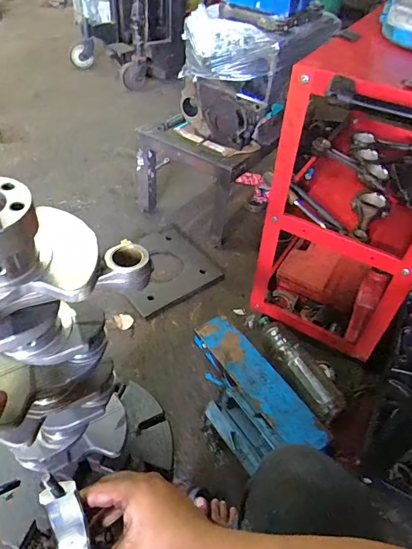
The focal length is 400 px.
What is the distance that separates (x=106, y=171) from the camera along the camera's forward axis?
1.716 m

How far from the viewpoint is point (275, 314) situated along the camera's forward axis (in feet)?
3.708

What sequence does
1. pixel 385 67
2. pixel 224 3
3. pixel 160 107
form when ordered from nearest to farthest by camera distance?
1. pixel 385 67
2. pixel 224 3
3. pixel 160 107

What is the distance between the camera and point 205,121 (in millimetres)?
1218

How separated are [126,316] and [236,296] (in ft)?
1.118

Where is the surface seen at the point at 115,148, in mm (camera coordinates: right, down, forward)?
(-400, -559, 1771)

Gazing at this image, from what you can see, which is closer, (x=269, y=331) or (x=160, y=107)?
(x=269, y=331)

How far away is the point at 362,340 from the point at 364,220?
30.5cm

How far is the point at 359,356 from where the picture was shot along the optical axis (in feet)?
3.383

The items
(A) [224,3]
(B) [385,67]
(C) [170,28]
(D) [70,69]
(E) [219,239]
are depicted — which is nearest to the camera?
(B) [385,67]

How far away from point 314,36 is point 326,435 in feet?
3.406

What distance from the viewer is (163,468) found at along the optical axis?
2.199ft

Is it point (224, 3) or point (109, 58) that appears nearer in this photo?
point (224, 3)

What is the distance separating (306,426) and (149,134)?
96.0 centimetres

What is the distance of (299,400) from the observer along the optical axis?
0.966 meters

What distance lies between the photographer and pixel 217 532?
337 millimetres

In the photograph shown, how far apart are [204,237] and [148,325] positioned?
0.410 m

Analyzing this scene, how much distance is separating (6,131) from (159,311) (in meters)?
1.267

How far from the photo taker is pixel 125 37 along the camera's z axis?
91.06 inches

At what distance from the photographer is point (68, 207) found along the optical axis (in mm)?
1514

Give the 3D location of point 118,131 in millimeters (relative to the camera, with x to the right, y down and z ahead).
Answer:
(-396, -651, 1815)

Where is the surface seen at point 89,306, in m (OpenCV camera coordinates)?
(-0.133, 0.036, 0.459)

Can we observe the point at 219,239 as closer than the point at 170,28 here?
Yes
